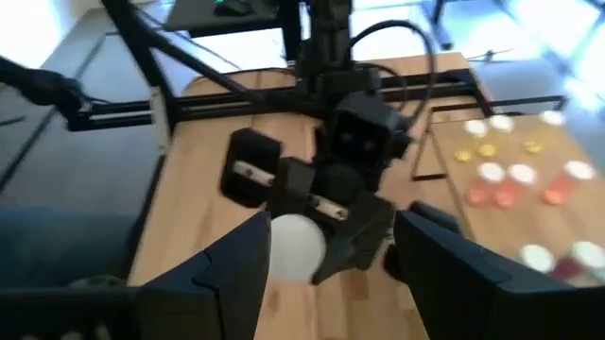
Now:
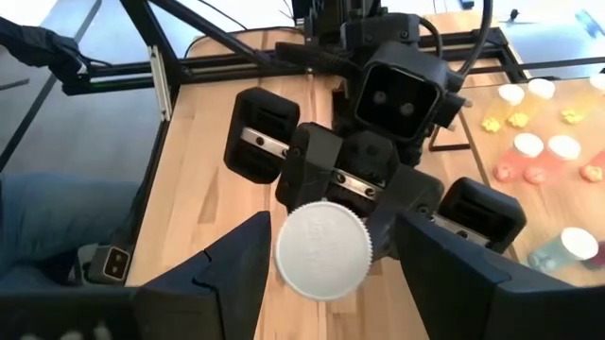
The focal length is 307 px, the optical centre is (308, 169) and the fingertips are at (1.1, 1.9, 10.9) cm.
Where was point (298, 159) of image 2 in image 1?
[281, 186]
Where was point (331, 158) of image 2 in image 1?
[306, 186]
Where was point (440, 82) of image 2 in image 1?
[390, 125]
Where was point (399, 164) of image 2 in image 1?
[362, 191]
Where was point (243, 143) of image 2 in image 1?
[234, 174]
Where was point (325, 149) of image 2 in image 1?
[300, 179]
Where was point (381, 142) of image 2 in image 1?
[349, 172]
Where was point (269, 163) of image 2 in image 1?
[256, 191]
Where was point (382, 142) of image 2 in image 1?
[349, 172]
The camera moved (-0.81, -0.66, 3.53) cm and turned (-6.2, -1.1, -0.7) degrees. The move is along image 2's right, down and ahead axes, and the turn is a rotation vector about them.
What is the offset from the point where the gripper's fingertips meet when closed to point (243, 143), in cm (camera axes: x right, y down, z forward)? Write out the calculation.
In image 1: (234, 174)
Lens distortion: small
Without the rotation = (234, 174) rotated by (6.2, 1.1, 0.7) degrees = (240, 140)
Shift in x = 240 − 243 = -3 px, too small to triangulate
Depth ≈ 21.0 cm
Right of the camera = (x − centre x) × depth ÷ focal length = (243 − 308) × 21.0 ÷ 307 = -4.4 cm
Down from the camera = (y − centre y) × depth ÷ focal length = (143 − 169) × 21.0 ÷ 307 = -1.8 cm
From the fingertips = (right, down, depth) − fingertips = (-4.4, -1.8, 21.0) − (1.1, 1.9, 10.9) = (-5.5, -3.7, 10.1) cm
Between the fingers? no
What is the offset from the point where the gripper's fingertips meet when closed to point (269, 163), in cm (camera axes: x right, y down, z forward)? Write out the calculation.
In image 1: (256, 191)
Lens distortion: small
Without the rotation = (256, 191) rotated by (6.2, 1.1, 0.7) degrees = (262, 157)
Shift in x = 262 − 269 = -7 px, too small to triangulate
Depth ≈ 21.2 cm
Right of the camera = (x − centre x) × depth ÷ focal length = (269 − 308) × 21.2 ÷ 307 = -2.7 cm
Down from the camera = (y − centre y) × depth ÷ focal length = (163 − 169) × 21.2 ÷ 307 = -0.4 cm
From the fingertips = (right, down, depth) − fingertips = (-2.7, -0.4, 21.2) − (1.1, 1.9, 10.9) = (-3.8, -2.3, 10.3) cm
Between the fingers? no
